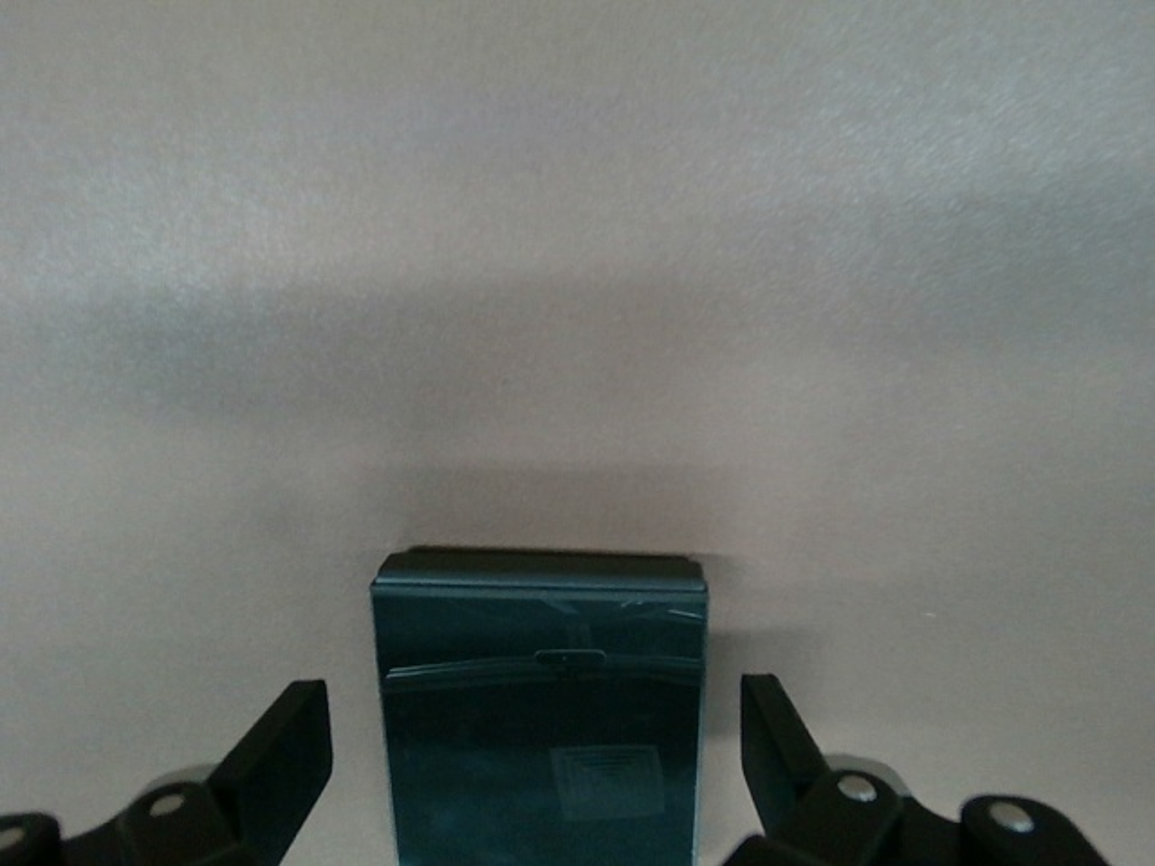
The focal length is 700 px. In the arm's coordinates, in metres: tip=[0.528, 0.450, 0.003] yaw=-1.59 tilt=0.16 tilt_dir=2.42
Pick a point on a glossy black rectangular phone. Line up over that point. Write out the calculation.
Glossy black rectangular phone: pixel (540, 713)
Where the gripper would land: (535, 689)
Gap right in the picture ≈ 0.004 m
Gap up in the picture ≈ 0.005 m, ignoring height (the point only appears below the landing spot because of the viewpoint)
Picture right, in the arm's axes = (cos(yaw), sin(yaw)) = (cos(-1.59), sin(-1.59)) = (-0.019, -1.000)
Picture up, in the arm's axes = (-sin(yaw), cos(yaw)) = (1.000, -0.019)
Move = gap right · picture right + gap up · picture up = 0.004 · (-0.019, -1.000) + 0.005 · (1.000, -0.019) = (0.005, -0.004) m
Target = tip + move = (0.528, 0.450) + (0.005, -0.004) = (0.533, 0.446) m
Distance to move = √(0.005² + (-0.004)²) = 0.006 m
Lined up before moving (within 0.02 m)? 0.006 < 0.02, so yes
